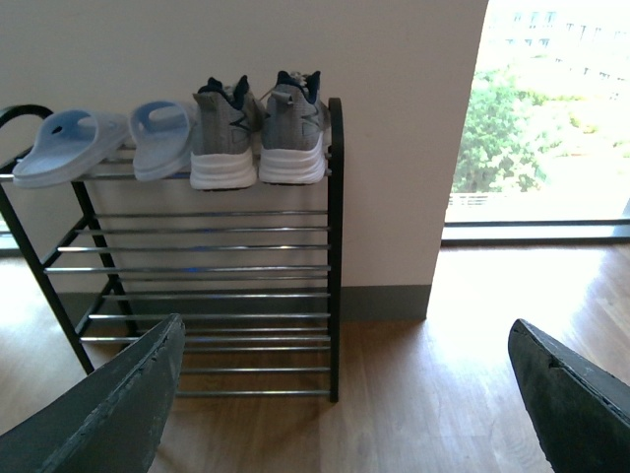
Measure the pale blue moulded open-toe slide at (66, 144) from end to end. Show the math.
Real span ≈ 15.4 cm
Edges: (13, 180), (112, 113)
Span in pixels = √((112 − 13)² + (180 − 113)²) = 120 px
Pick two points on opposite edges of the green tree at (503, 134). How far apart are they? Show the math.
Real span ≈ 36.6 cm
Edges: (495, 191), (512, 76)
Span in pixels = √((512 − 495)² + (191 − 76)²) = 116 px
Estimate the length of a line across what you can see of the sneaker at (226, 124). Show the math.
Real span ≈ 13.0 cm
Edges: (224, 189), (228, 86)
Span in pixels = √((228 − 224)² + (189 − 86)²) = 103 px
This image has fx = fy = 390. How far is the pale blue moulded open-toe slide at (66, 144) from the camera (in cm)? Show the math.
Depth = focal length × real span ÷ span in pixels = 390 × 15.4 ÷ 120 = 50.0 cm
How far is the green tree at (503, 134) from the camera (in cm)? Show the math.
Depth = focal length × real span ÷ span in pixels = 390 × 36.6 ÷ 116 = 123.1 cm
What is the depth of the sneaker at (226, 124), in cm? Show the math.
Depth = focal length × real span ÷ span in pixels = 390 × 13.0 ÷ 103 = 49.2 cm
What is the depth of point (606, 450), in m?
0.070
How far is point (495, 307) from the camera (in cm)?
104.9
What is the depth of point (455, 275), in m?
1.156
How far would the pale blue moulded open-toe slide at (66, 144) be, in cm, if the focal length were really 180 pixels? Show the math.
Depth = focal length × real span ÷ span in pixels = 180 × 15.4 ÷ 120 = 23.1 cm
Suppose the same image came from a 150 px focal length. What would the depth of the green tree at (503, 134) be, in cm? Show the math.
Depth = focal length × real span ÷ span in pixels = 150 × 36.6 ÷ 116 = 47.3 cm
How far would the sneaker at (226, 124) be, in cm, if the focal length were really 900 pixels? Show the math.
Depth = focal length × real span ÷ span in pixels = 900 × 13.0 ÷ 103 = 113.6 cm
